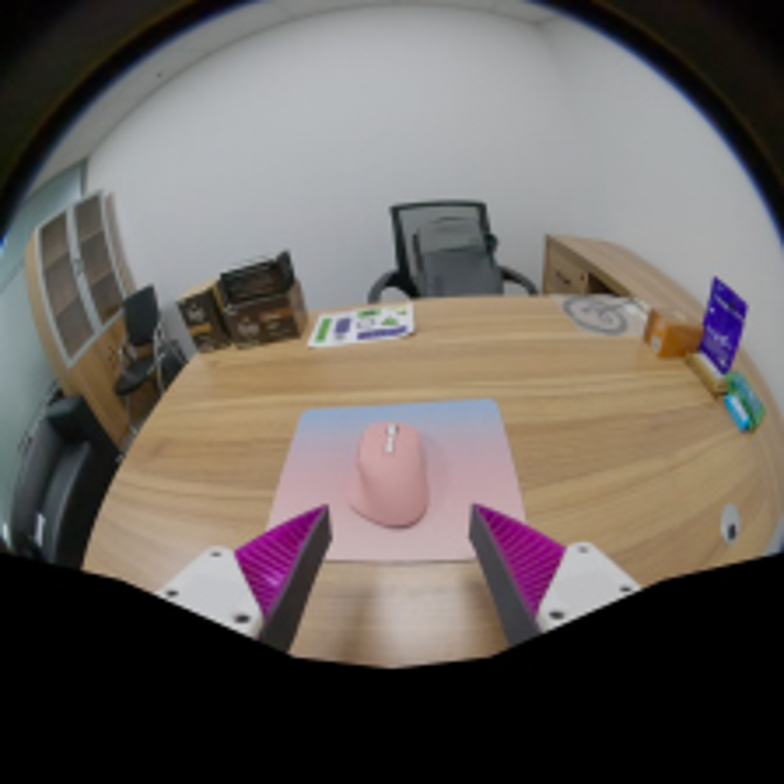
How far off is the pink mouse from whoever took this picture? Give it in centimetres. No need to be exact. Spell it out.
Twenty-seven centimetres
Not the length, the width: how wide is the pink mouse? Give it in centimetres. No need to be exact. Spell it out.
Seven centimetres
